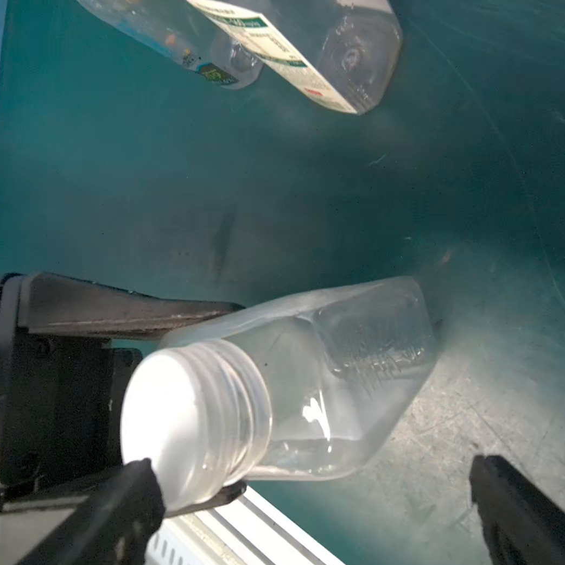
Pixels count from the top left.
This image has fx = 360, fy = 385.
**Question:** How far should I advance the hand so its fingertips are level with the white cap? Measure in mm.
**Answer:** 6

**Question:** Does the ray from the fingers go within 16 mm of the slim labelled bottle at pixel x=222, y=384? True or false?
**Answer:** false

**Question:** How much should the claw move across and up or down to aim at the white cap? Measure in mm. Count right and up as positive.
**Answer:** (-29, 18)

